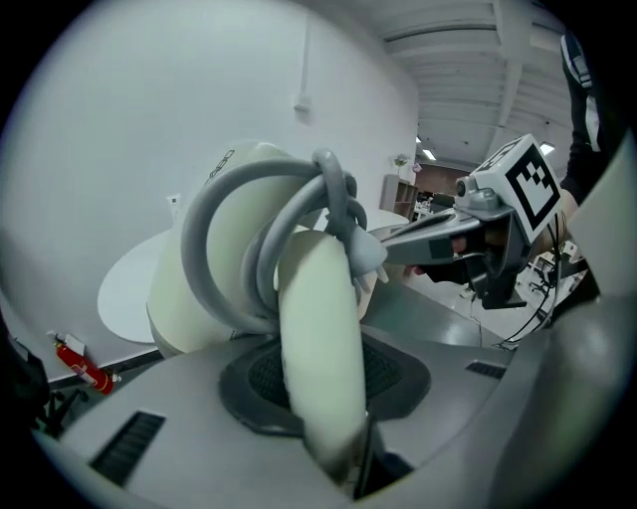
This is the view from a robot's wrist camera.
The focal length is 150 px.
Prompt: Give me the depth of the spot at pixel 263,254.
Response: 0.073 metres

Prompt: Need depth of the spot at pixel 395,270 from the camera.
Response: 1.579 metres

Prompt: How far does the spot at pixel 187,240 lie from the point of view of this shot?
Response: 0.049 metres

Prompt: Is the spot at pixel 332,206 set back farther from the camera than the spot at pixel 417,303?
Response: No

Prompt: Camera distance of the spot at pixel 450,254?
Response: 0.108 metres

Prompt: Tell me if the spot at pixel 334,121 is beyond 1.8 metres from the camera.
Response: No

